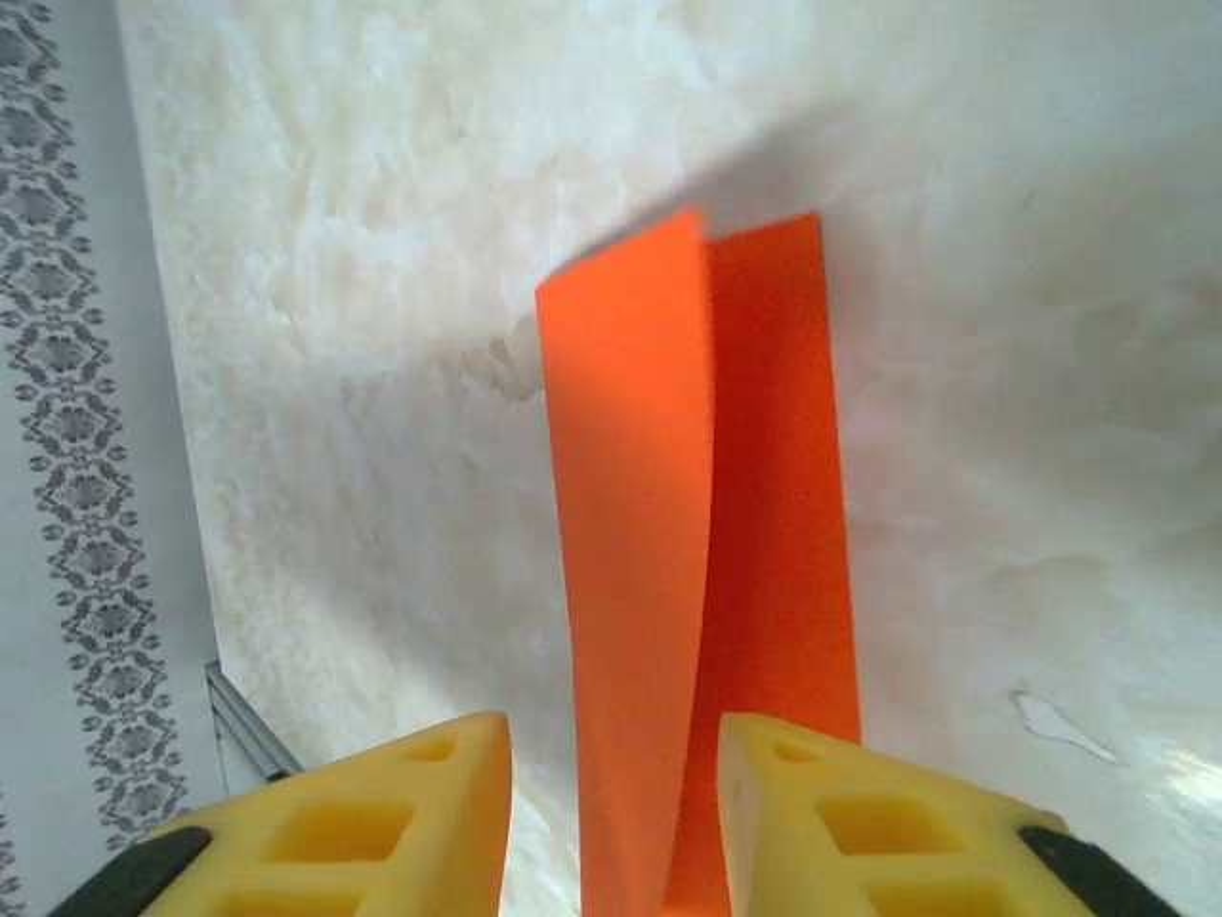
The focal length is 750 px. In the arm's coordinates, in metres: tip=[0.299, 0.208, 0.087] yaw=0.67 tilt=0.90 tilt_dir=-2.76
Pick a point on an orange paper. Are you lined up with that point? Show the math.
Orange paper: pixel (728, 530)
Going straight down, the gripper lands at: (930, 594)
Gap right in the picture ≈ -0.045 m
Gap up in the picture ≈ 0.003 m
Picture right, in the arm's axes = (cos(yaw), sin(yaw)) = (cos(0.67), sin(0.67)) = (0.784, 0.621)
Picture up, in the arm's axes = (-sin(yaw), cos(yaw)) = (-0.621, 0.784)
Move = gap right × picture right + gap up × picture up = -0.045 × (0.784, 0.621) + 0.003 × (-0.621, 0.784) = (-0.037, -0.026) m
New position = tip + move = (0.299, 0.208) + (-0.037, -0.026) = (0.262, 0.182) m
Distance to move = √((-0.037)² + (-0.026)²) = 0.045 m
Lined up (within 0.02 m)? 0.045 ≥ 0.02, so no
